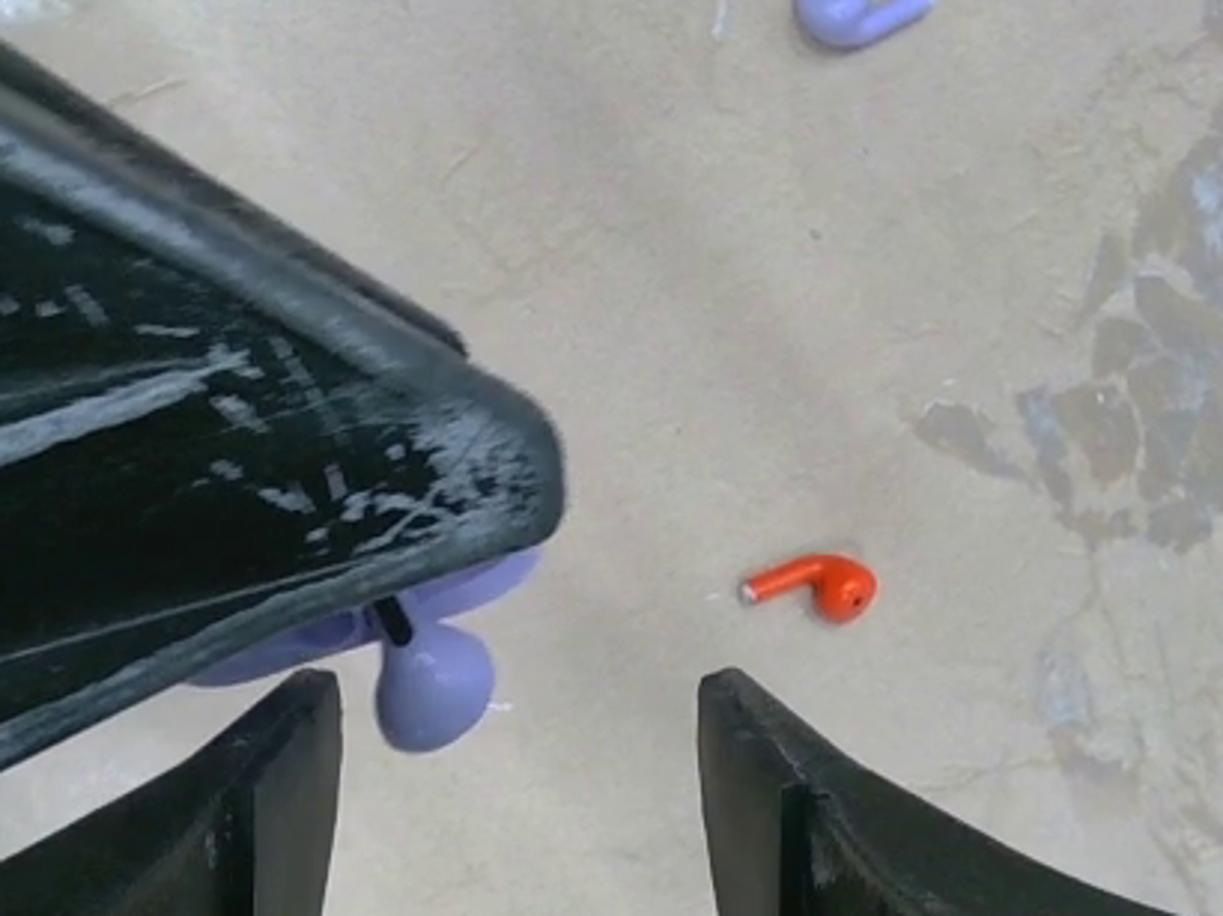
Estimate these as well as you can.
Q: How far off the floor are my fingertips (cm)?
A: 13 cm
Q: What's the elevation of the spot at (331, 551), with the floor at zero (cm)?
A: 17 cm
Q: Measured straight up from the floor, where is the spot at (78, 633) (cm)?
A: 17 cm
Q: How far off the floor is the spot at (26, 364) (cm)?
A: 18 cm
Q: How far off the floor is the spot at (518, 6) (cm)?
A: 0 cm
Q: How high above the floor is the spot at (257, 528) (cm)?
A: 17 cm
